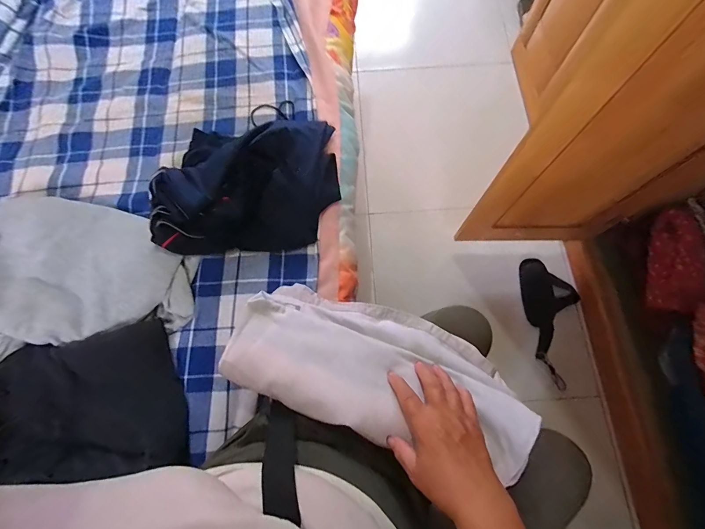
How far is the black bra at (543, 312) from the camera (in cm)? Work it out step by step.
Endpoints: (533, 258), (565, 389)
True size ≈ 38.0 cm
Apparent size = √((565 - 533)² + (389 - 258)²) = 135 px
Focal length ≈ 340 px
Distance = focal length · true size / apparent size = 340 · 38.0 / 135 = 95.7 cm
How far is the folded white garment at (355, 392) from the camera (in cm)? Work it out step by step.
Endpoints: (237, 319), (537, 437)
True size ≈ 42.2 cm
Apparent size = √((537 - 237)² + (437 - 319)²) = 322 px
Distance = focal length · true size / apparent size = 340 · 42.2 / 322 = 44.6 cm
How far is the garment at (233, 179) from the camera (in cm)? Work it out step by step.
Endpoints: (149, 189), (339, 189)
True size ≈ 32.6 cm
Apparent size = 339 - 149 = 190 px
Distance = focal length · true size / apparent size = 340 · 32.6 / 190 = 58.3 cm
